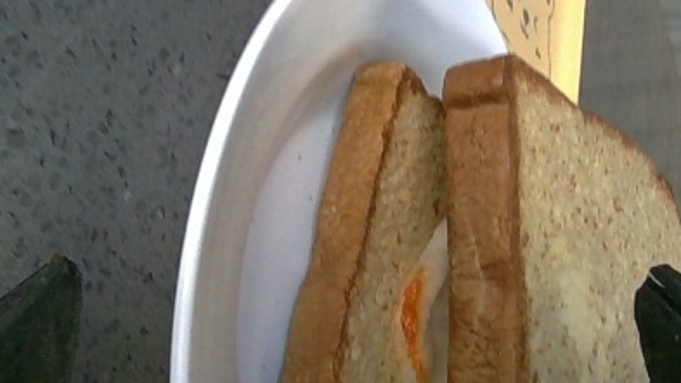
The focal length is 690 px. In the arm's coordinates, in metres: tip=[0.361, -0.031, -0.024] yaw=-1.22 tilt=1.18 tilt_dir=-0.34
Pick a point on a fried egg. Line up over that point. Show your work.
Fried egg: pixel (418, 328)
Where the gripper would land: (197, 285)
Gap right in the image ≈ 0.091 m
Gap up in the image ≈ -0.007 m
Image right, in the arm's axes = (cos(yaw), sin(yaw)) = (cos(-1.22), sin(-1.22)) = (0.344, -0.939)
Image up, in the arm's axes = (-sin(yaw), cos(yaw)) = (0.939, 0.344)
Move = gap right × image right + gap up × image up = 0.091 × (0.344, -0.939) + (-0.007) × (0.939, 0.344) = (0.025, -0.088) m
Target = tip + move = (0.361, -0.031) + (0.025, -0.088) = (0.386, -0.119) m
Length of the move = √(0.025² + (-0.088)²) = 0.091 m
Lined up already (within 0.02 m)? 0.091 ≥ 0.02, so no
